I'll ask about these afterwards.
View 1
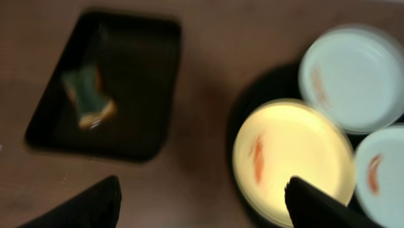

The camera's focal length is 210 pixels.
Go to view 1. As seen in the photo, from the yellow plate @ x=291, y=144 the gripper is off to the left.
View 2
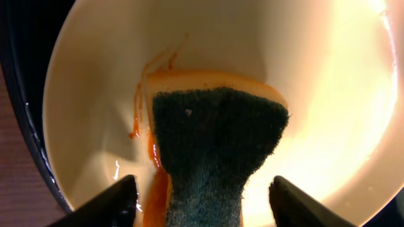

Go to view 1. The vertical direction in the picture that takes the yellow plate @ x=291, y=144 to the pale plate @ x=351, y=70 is up.
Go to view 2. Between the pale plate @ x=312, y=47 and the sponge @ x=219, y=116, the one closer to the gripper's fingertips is the sponge.
